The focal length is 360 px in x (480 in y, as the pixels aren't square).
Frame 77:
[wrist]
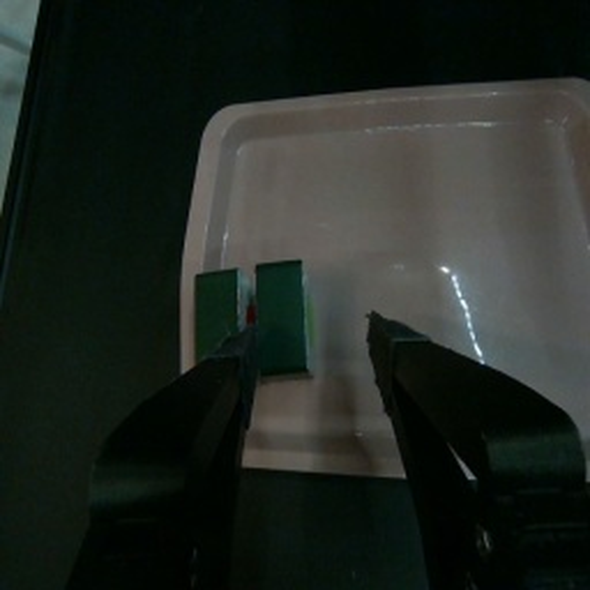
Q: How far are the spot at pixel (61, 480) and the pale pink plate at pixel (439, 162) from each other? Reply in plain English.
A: roughly 245 mm
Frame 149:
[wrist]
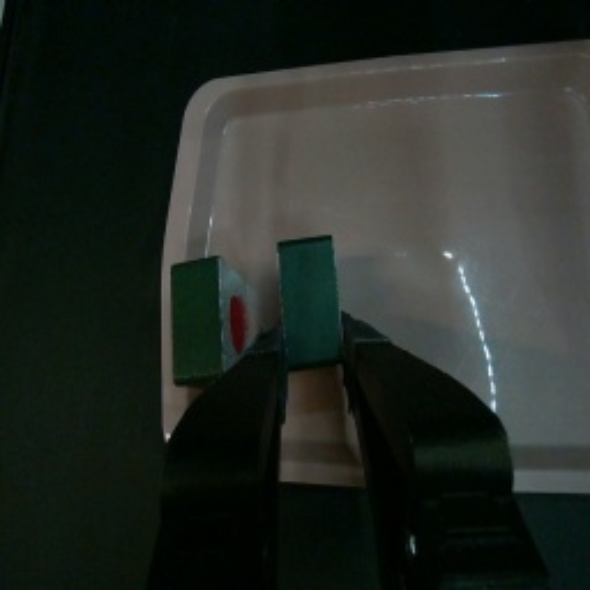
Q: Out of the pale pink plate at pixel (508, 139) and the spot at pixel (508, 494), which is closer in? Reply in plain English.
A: It looks like the spot at pixel (508, 494) is nearer.
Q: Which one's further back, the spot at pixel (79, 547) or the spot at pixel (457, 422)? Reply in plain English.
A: The spot at pixel (79, 547) is farther.
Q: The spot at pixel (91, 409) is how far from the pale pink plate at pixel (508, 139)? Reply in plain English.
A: Just about 234 mm.
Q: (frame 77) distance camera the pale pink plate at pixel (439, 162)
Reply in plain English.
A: Estimated at 208 mm.
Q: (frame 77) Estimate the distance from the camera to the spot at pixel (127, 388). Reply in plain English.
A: 197 mm, roughly.
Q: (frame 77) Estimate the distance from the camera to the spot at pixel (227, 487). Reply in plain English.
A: It's 108 mm away.
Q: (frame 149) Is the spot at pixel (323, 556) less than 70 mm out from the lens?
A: No.
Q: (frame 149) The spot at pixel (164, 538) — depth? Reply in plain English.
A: Somewhere near 68 mm.
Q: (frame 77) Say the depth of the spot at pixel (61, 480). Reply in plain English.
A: Somewhere near 189 mm.
